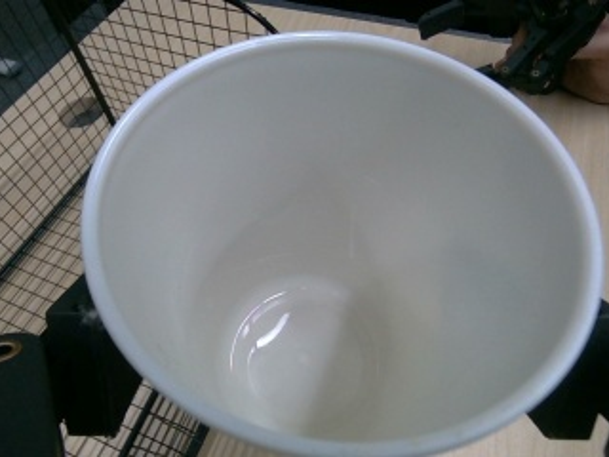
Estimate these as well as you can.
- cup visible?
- Yep
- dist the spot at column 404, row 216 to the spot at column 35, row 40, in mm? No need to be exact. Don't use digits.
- Two thousand six millimetres
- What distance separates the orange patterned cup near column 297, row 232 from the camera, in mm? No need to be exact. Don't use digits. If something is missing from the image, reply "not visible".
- not visible
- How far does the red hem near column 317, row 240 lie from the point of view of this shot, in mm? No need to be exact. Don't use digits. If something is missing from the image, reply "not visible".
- not visible
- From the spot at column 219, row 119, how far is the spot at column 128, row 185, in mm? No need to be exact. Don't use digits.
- Twenty millimetres
